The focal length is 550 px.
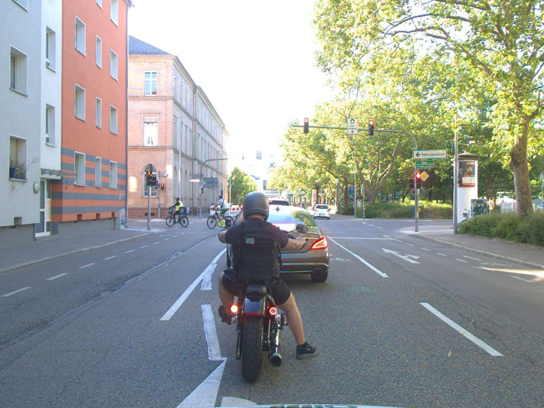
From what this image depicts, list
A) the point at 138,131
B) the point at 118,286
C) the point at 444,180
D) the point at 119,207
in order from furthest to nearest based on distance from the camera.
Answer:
the point at 444,180 > the point at 138,131 > the point at 119,207 > the point at 118,286

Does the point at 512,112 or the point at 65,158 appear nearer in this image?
the point at 512,112

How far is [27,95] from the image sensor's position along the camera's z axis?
741 inches

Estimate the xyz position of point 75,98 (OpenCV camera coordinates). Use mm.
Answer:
(-8311, -4239, 23409)

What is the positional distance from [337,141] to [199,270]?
159 ft

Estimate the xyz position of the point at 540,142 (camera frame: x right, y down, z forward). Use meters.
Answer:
(13.14, -2.88, 26.53)

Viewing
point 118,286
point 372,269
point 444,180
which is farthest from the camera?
point 444,180

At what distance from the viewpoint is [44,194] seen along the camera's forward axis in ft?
70.0

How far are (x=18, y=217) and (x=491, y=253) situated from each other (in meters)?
15.4

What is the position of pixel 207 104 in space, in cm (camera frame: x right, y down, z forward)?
(-818, -1203, 7007)

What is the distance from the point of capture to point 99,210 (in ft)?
87.0

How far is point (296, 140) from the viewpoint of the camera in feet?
247

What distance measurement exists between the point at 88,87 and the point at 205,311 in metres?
19.7

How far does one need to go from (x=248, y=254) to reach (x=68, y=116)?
19.8 m

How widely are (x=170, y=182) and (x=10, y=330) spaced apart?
4187 centimetres

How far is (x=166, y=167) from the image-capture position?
4835cm

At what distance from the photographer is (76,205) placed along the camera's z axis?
2351cm

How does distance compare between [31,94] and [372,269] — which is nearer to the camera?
[372,269]

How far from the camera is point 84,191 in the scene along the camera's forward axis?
24.5 metres

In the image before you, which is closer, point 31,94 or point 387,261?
point 387,261

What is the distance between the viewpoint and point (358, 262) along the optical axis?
14.1 meters

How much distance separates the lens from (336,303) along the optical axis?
8.47 metres

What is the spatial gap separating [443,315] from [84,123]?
2051 centimetres
